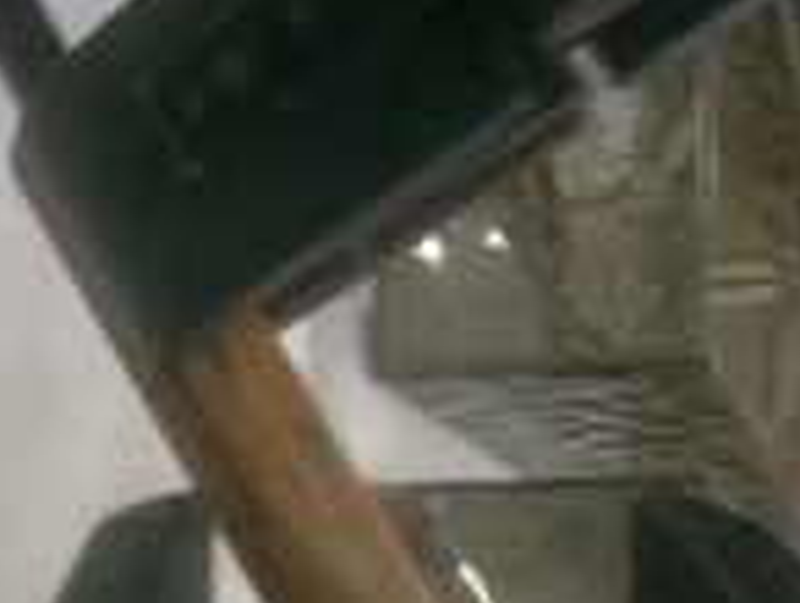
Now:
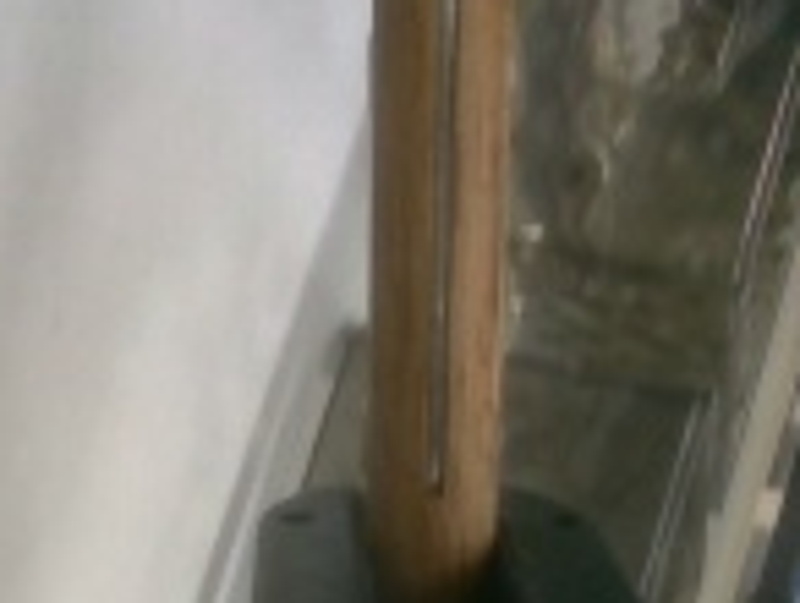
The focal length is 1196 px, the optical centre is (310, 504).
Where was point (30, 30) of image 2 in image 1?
out of view
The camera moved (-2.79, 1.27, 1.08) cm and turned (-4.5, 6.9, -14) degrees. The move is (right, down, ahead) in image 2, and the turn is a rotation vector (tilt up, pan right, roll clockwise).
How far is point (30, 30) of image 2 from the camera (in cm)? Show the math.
In image 1: out of view, so can't triangulate
Depth by eye ≈ 13.8 cm
